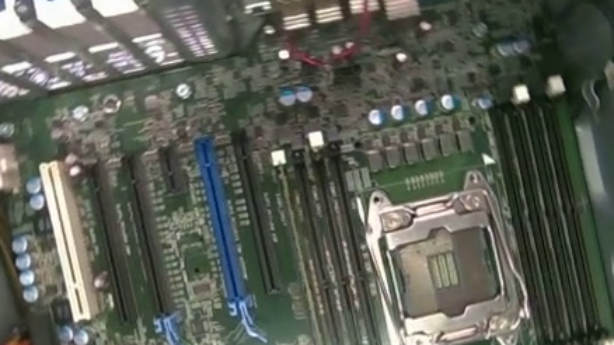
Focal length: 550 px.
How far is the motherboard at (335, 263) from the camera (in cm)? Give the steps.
Real size ≈ 30.8 cm
Endpoints: (55, 320), (588, 212)
Apparent size = √((588 − 55)² + (320 − 212)²) = 544 px
Distance = focal length × real size ÷ apparent size = 550 × 30.8 ÷ 544 = 31.1 cm
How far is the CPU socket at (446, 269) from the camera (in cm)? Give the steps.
Real size ≈ 8.3 cm
Endpoints: (431, 198), (462, 342)
Apparent size = √((462 − 431)² + (342 − 198)²) = 147 px
Distance = focal length × real size ÷ apparent size = 550 × 8.3 ÷ 147 = 31.1 cm
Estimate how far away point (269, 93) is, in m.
0.31
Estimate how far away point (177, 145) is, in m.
0.31
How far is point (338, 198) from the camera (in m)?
0.31
